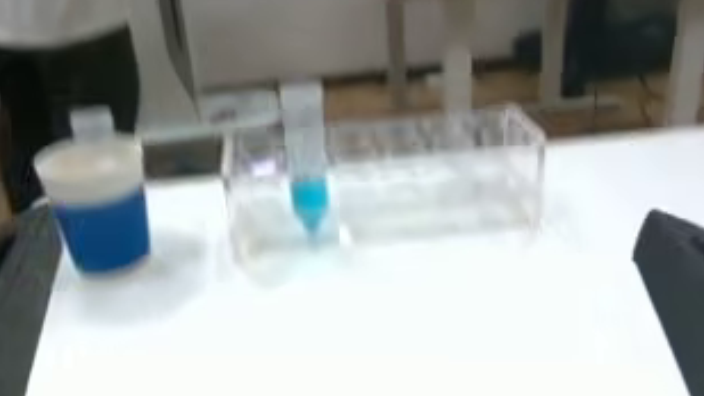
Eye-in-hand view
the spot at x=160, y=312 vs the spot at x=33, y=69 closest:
spot at x=160, y=312
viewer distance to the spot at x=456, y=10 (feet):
6.1
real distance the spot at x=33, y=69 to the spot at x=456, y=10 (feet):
3.3
